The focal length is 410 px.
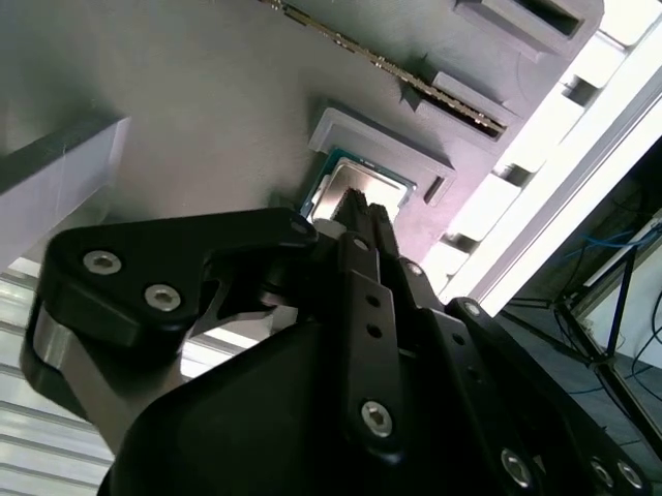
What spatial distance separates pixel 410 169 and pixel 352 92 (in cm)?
3.7

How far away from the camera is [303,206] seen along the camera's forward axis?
0.561 ft

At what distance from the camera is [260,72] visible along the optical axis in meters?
0.15

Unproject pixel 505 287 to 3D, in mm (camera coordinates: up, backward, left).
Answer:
(-22, -215, -92)

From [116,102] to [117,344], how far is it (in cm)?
12.4

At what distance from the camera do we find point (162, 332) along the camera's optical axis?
0.07 meters

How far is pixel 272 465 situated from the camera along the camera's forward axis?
5.8 cm

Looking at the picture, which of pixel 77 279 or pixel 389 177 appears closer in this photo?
pixel 77 279

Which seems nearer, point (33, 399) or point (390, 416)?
point (390, 416)

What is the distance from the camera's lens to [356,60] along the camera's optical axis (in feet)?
0.49

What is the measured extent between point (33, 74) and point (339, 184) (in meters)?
0.12

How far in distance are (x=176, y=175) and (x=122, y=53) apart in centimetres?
4.9

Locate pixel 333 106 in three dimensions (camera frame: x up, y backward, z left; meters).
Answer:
(0.054, -0.158, -0.001)

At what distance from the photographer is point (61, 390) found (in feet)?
0.27

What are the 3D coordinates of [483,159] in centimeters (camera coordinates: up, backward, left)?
(3.6, -16.9, -6.4)

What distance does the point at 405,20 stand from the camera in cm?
14.2

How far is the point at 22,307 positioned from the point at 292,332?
8.51 inches

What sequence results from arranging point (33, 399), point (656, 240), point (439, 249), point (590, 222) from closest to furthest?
point (439, 249) < point (33, 399) < point (656, 240) < point (590, 222)

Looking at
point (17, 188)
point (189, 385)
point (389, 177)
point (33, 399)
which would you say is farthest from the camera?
point (33, 399)

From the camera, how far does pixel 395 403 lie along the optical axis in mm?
69

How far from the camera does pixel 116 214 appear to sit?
0.18m

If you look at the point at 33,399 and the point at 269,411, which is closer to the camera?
the point at 269,411

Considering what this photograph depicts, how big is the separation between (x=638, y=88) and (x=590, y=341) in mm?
1061
